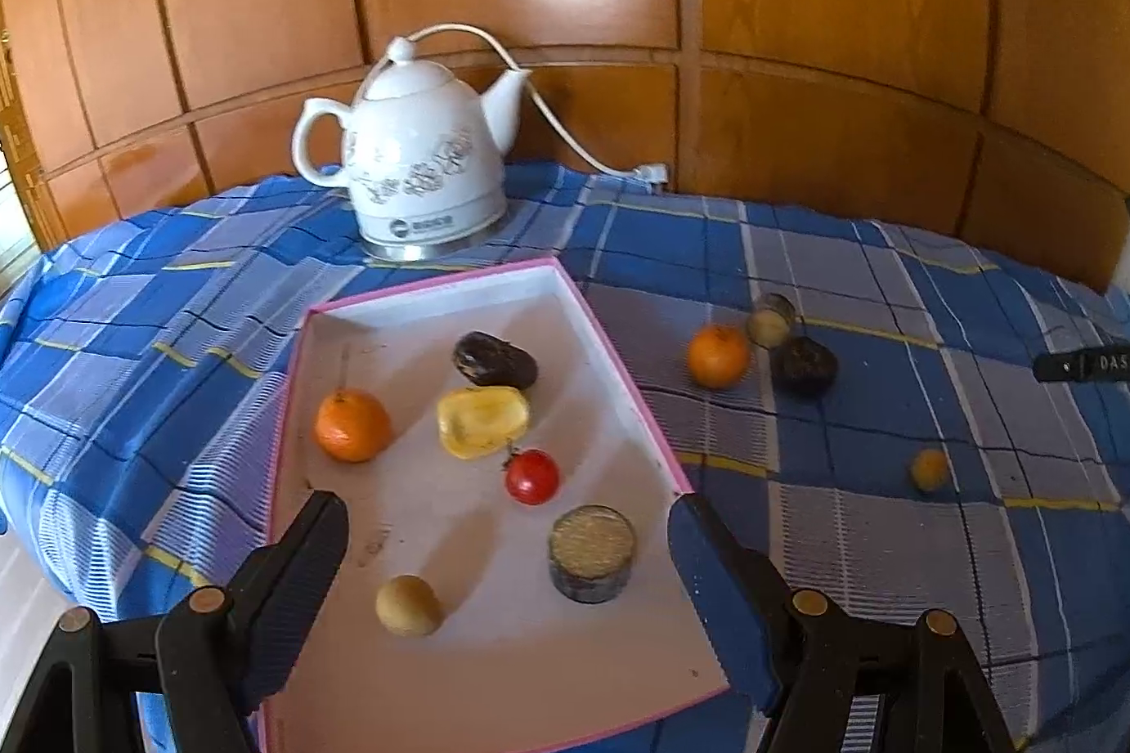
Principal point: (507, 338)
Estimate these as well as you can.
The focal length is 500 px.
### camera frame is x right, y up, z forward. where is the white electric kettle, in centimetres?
(-7.3, 16.0, 40.0)

